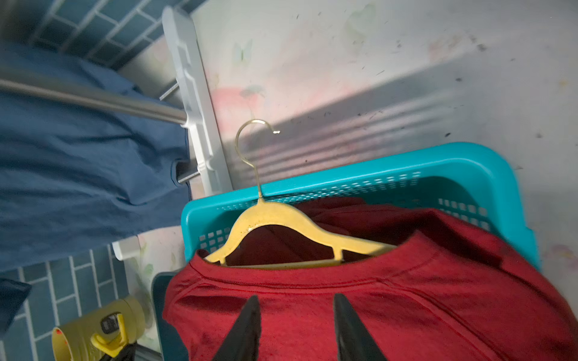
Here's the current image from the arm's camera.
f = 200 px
how far is point <97, 260> from point <195, 36> in real life
Tell me briefly.
Answer: 62.3cm or so.
Tell me the distance from the viewpoint to point <195, 36>. Tell me briefly.
Answer: Maybe 37.0cm.
How much farther away does point <125, 137> sit than point <393, 180>? Tell me briefly.
Answer: by 21.2cm
Give the depth of point <97, 260> relative to the camera. Tell me briefly.
Answer: Roughly 57.6cm from the viewpoint.
What's the straight distance from point <393, 180> over to point <362, 117>? Tell me briefly.
Answer: About 10.4cm, straight-line.
Depth check: which is nearer the camera, point <63, 347> or point <461, 59>? Answer in a sentence.
Answer: Point <461, 59> is closer to the camera.
I'd like to know the distance between point <461, 59> and point <63, 347>. Tell me briefly.
Answer: Somewhere around 84.8cm.
